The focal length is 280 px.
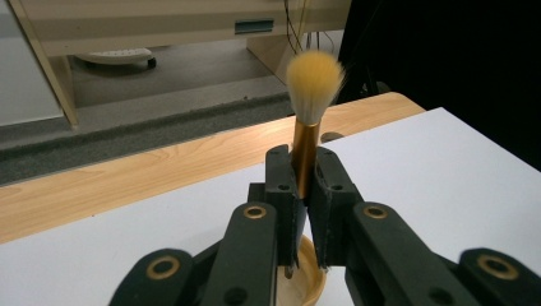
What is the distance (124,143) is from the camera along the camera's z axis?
1238 mm

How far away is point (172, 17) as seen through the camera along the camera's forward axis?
1194mm

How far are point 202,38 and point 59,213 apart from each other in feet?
3.900

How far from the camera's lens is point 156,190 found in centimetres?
33.9

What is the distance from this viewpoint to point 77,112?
1.346 metres

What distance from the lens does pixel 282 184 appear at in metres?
0.082

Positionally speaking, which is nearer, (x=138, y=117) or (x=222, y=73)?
(x=138, y=117)

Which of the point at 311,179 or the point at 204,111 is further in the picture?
the point at 204,111

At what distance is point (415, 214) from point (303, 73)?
1.079 feet

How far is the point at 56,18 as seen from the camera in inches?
39.58

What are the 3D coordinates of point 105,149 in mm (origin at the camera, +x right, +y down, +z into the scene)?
(-716, -11, 1196)

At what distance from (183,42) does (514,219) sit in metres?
1.323

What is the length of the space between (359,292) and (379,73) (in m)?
1.537

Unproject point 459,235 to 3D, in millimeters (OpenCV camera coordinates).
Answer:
(225, 98, 324)

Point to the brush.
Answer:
[309,103]

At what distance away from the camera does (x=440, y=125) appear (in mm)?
493

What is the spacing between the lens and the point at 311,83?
7.4 cm

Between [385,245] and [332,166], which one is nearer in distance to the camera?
[385,245]
